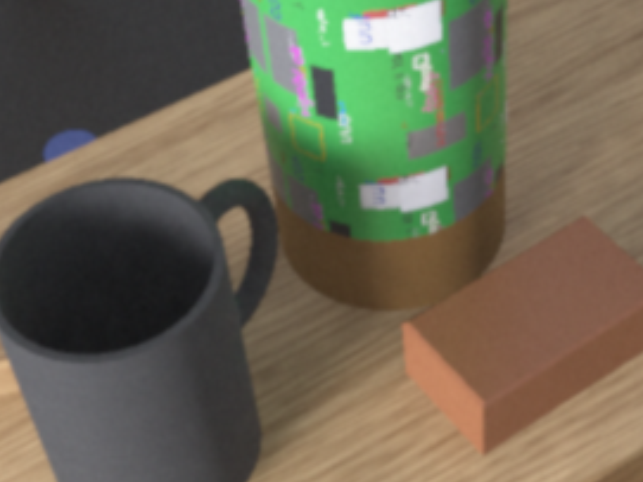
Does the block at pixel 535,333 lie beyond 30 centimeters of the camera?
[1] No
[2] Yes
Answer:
[2] Yes
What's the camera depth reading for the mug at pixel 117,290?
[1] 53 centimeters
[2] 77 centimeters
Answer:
[1] 53 centimeters
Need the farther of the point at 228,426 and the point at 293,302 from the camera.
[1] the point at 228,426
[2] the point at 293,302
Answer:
[2] the point at 293,302
